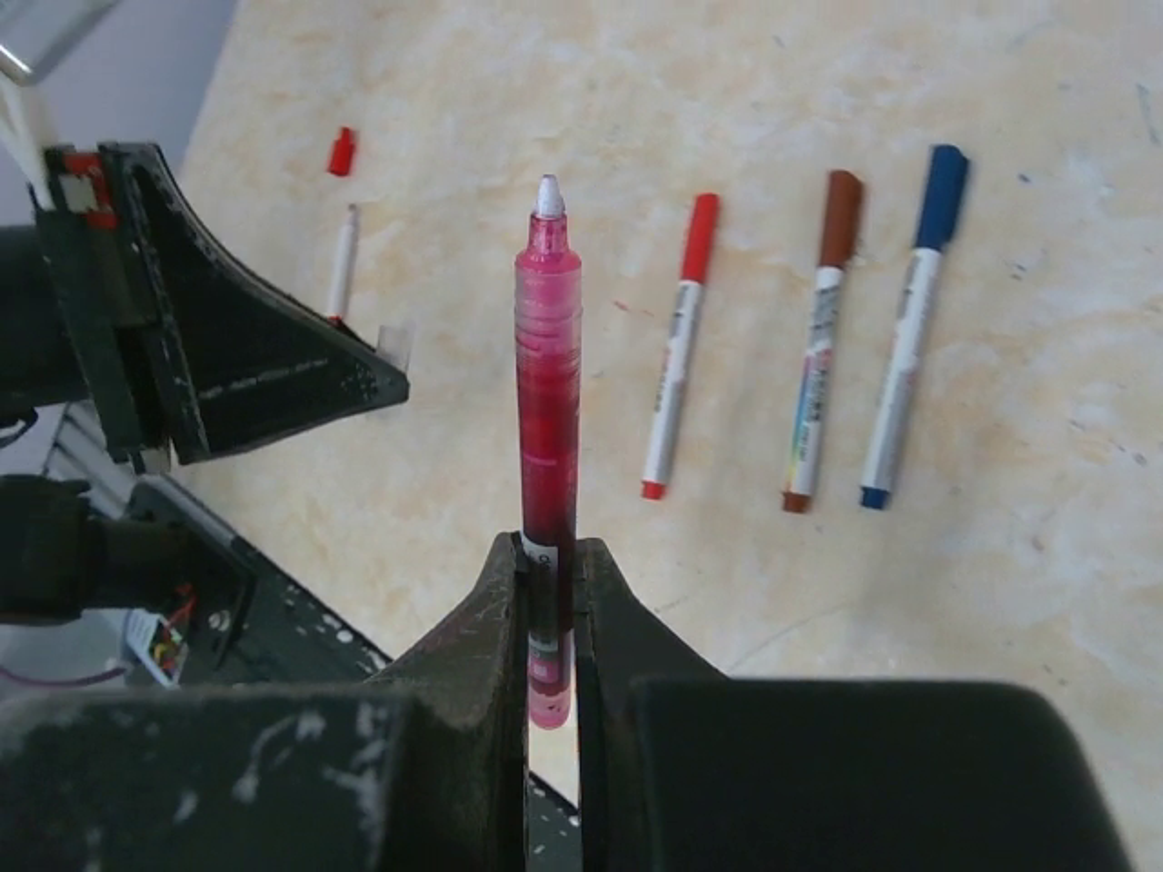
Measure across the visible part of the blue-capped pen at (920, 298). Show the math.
Real size ≈ 13.9 cm
Opposite edges: (875, 507), (953, 147)
Size in the image = sqrt((953 - 875)^2 + (507 - 147)^2) = 368 px
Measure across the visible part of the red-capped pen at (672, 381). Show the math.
Real size ≈ 14.1 cm
Opposite edges: (651, 499), (707, 193)
Size in the image = sqrt((707 - 651)^2 + (499 - 193)^2) = 311 px
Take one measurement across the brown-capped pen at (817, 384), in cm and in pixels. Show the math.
Real size ≈ 14.0 cm
Opposite edges: (799, 513), (848, 171)
Size in the image = sqrt((848 - 799)^2 + (513 - 171)^2) = 345 px
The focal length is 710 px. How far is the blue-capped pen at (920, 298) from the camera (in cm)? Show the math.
Distance from the camera = focal length * real size / size in the image = 710 * 13.9 / 368 = 26.8 cm
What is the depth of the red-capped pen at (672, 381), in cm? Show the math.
Distance from the camera = focal length * real size / size in the image = 710 * 14.1 / 311 = 32.2 cm
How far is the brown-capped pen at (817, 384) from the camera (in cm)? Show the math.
Distance from the camera = focal length * real size / size in the image = 710 * 14.0 / 345 = 28.8 cm
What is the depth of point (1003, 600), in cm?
24.1
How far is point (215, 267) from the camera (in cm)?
22.3
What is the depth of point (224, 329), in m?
0.232
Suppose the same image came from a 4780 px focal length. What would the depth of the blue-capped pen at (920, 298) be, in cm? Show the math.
Distance from the camera = focal length * real size / size in the image = 4780 * 13.9 / 368 = 180.5 cm
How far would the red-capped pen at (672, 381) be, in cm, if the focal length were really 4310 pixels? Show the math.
Distance from the camera = focal length * real size / size in the image = 4310 * 14.1 / 311 = 195.4 cm
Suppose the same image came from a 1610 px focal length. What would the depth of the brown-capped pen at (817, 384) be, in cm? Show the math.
Distance from the camera = focal length * real size / size in the image = 1610 * 14.0 / 345 = 65.3 cm
